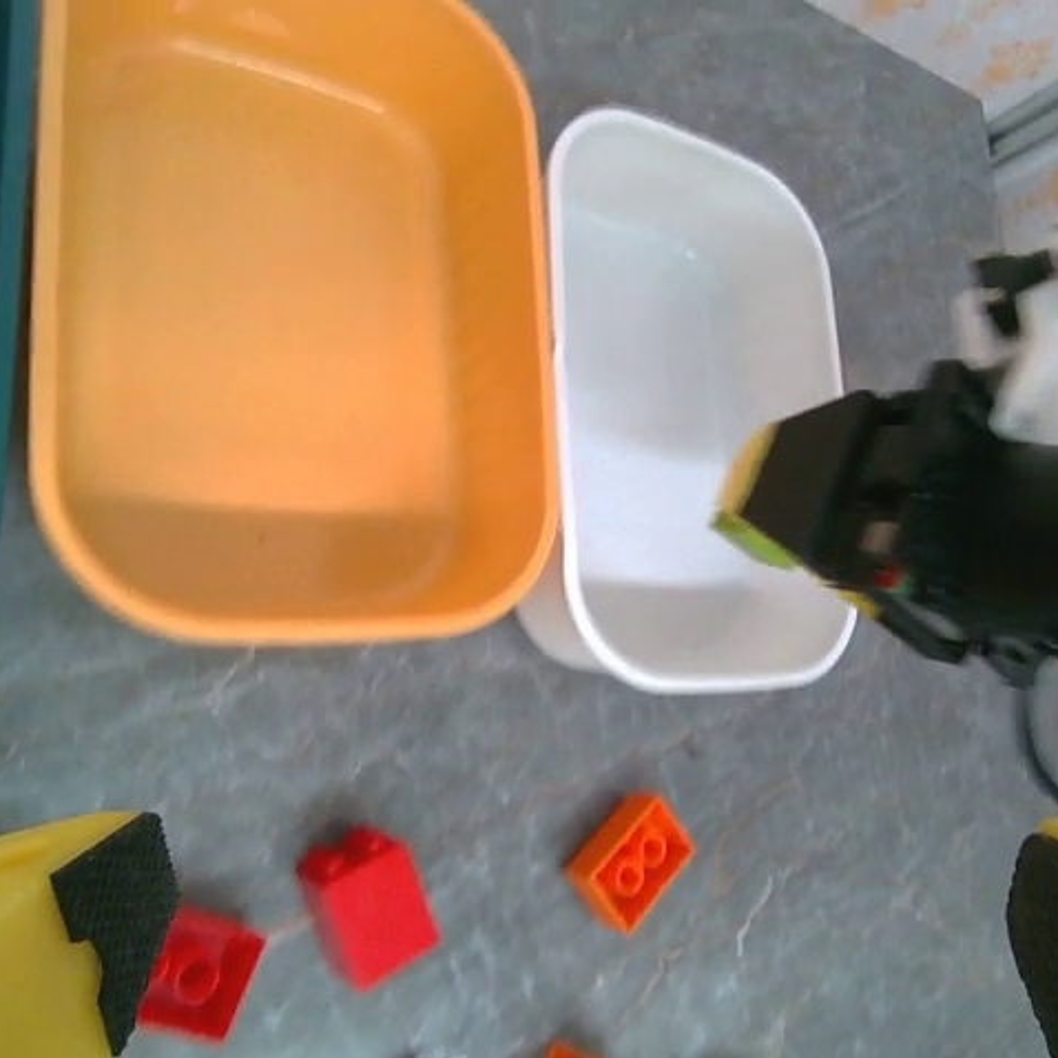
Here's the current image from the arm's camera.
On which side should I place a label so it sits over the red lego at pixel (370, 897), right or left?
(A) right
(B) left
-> (B)
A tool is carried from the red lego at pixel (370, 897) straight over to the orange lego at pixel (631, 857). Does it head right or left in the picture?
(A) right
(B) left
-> (A)
